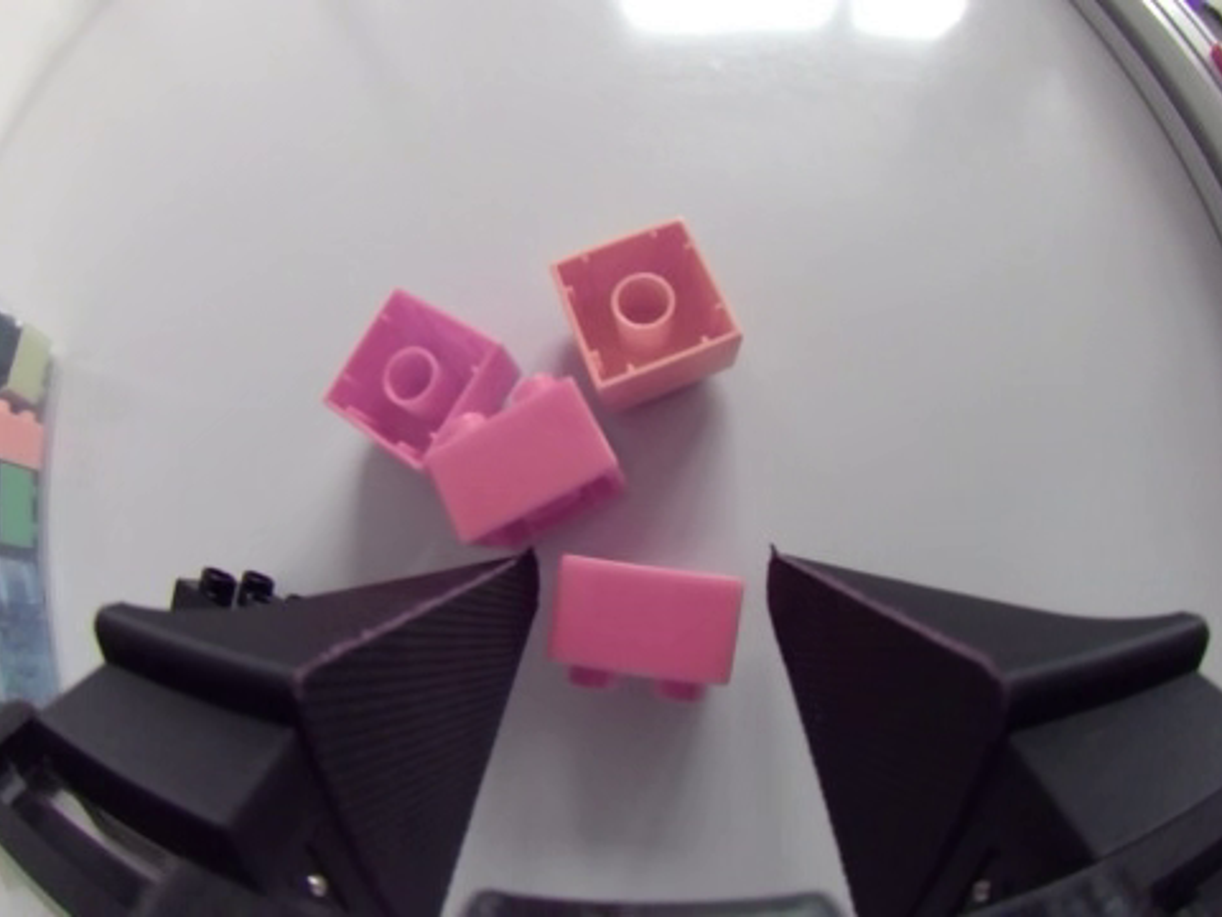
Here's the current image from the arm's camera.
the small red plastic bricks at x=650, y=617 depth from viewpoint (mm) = 93
